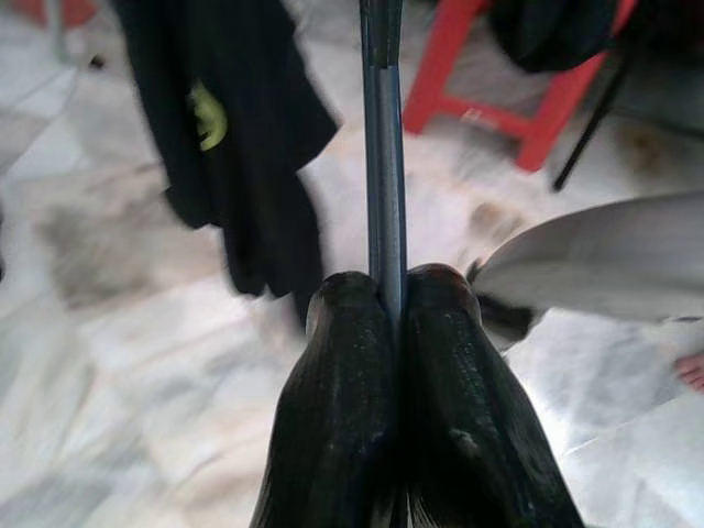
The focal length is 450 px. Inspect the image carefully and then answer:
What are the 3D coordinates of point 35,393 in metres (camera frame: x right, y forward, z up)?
(-0.589, 0.810, -0.238)

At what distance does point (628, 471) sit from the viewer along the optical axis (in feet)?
2.583

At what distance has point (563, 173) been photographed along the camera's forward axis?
94.2 cm

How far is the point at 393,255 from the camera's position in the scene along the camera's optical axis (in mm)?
86

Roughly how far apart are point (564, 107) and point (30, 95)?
1145 mm

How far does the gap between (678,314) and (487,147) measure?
76.4 cm

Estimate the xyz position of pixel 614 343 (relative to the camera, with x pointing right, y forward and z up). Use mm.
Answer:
(499, 863, -157)

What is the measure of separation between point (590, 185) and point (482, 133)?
10.26 inches

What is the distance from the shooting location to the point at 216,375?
82.8cm

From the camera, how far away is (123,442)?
2.571 feet

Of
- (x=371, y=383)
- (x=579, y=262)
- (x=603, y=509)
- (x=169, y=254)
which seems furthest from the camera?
(x=169, y=254)

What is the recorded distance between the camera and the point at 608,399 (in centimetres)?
83.0

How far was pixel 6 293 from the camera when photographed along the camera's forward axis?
868 millimetres

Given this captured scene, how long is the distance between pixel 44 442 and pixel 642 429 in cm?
107.6

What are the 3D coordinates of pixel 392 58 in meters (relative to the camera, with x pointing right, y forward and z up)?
(0.007, 0.093, 0.043)

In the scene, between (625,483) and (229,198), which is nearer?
(229,198)

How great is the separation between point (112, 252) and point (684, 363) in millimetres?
1138

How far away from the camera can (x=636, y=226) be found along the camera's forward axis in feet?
1.052

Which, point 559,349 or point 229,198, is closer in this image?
point 229,198

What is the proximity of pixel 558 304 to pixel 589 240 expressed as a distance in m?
0.083

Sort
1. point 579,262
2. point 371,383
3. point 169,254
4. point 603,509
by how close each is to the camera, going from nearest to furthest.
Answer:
point 371,383
point 579,262
point 603,509
point 169,254

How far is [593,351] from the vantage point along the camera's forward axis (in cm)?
85.8
